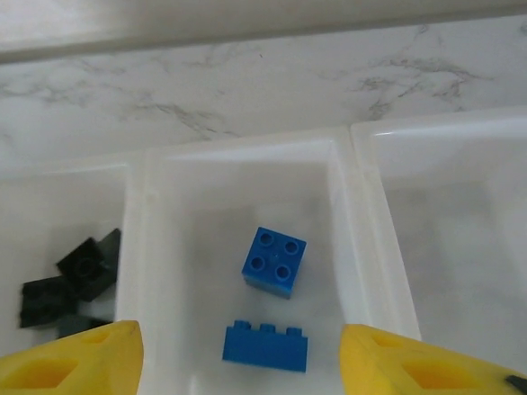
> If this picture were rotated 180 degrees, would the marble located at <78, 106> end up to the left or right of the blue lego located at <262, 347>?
right
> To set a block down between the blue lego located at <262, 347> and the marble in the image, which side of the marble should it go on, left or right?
right
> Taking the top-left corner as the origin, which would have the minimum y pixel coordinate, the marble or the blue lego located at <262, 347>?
the marble
